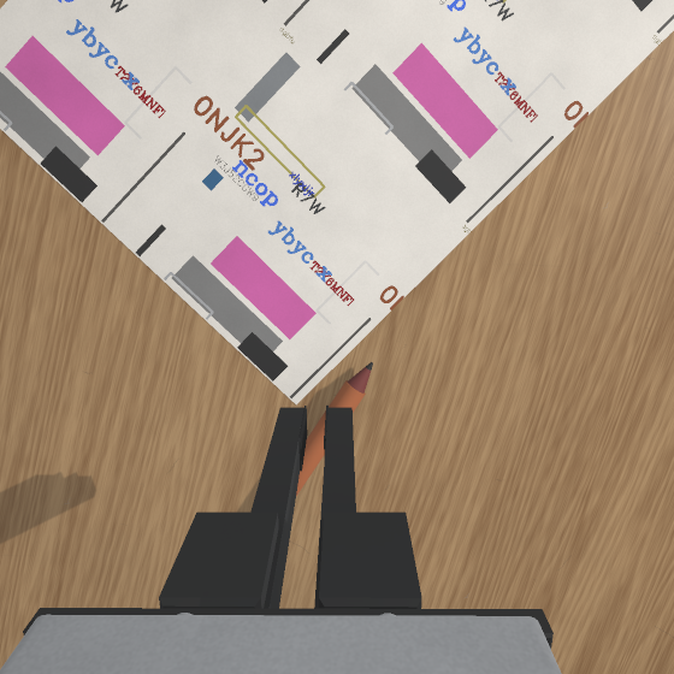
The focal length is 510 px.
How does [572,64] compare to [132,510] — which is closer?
[572,64]

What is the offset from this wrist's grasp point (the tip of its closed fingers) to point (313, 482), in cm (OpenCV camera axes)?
(-0.5, 4.3, 7.4)

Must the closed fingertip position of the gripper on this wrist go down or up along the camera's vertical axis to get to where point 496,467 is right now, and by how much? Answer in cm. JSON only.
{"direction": "down", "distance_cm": 3.7}

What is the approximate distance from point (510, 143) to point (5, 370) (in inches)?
10.15

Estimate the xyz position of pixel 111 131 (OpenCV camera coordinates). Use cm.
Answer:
(-10.0, -9.0, 22.6)

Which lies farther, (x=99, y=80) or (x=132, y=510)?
(x=132, y=510)

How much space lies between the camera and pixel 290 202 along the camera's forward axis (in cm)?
23.4

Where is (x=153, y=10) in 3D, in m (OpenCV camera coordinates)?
(-0.078, -0.140, 0.219)

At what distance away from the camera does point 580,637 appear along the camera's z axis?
0.916ft

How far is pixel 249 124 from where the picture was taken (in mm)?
228

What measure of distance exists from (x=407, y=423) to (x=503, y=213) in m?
0.111

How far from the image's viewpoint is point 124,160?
0.228m

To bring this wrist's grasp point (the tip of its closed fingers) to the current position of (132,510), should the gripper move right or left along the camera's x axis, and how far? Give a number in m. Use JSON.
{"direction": "left", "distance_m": 0.094}

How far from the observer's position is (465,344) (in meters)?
0.250

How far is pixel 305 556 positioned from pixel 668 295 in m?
0.223

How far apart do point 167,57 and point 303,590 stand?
0.263 m

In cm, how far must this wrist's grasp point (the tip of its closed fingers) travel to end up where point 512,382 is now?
11.8

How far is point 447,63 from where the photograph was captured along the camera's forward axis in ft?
0.748

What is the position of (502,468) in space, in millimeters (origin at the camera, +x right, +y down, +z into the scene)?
(84, 67, 261)

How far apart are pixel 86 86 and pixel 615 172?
24.2cm

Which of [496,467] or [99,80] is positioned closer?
[99,80]

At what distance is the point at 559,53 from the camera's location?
0.230 meters

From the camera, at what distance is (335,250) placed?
0.239 m

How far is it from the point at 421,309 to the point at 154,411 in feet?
0.452

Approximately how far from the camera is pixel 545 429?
0.849 ft
